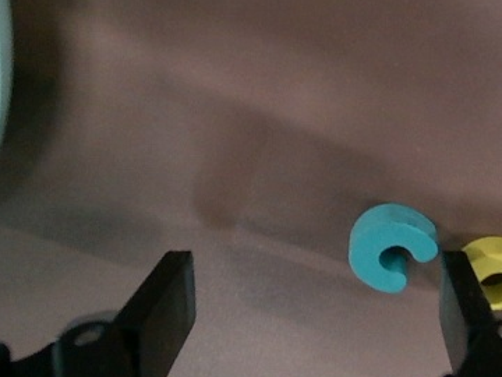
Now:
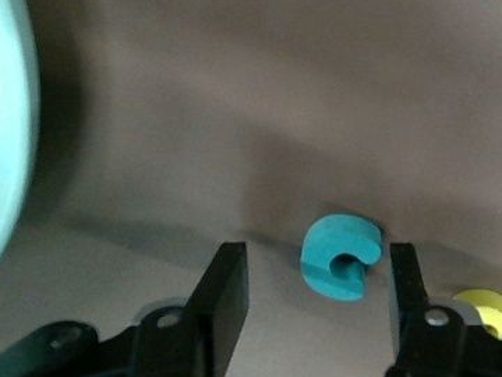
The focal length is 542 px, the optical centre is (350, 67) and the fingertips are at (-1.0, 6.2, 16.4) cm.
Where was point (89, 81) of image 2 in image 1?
[68, 64]
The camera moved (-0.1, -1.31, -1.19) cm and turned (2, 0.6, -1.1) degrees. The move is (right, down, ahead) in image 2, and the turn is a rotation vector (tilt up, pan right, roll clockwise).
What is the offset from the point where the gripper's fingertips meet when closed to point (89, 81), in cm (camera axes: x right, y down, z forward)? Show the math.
Match in image 1: (68, 64)
Lens distortion: small
With the camera's turn undone = (68, 64) rotated by (-2, -0.6, 1.1) degrees = (61, 77)
Shift in x = 61 − 89 = -28 px
Pixels from centre = 61 − 350 = -289 px
Depth = (focal length × move right − pixels from centre × move ahead) / shift = (542 × (-0.1) − (-289) × (-1.19)) / (-28) = (-54.2 − 343.91) / (-28) = -398.11 / (-28) = 14.2 cm
Right of the camera = (x − centre x) × depth / focal length = (89 − 350) × 14.2 / 542 = -6.8 cm
Down from the camera = (y − centre y) × depth / focal length = (81 − 67) × 14.2 / 542 = 0.4 cm
Offset = (right, down, depth) − fingertips = (-6.8, 0.4, 14.2) − (-1.0, 6.2, 16.4) = (-5.8, -5.8, -2.2) cm
Would the fingertips close on that exact spot? no
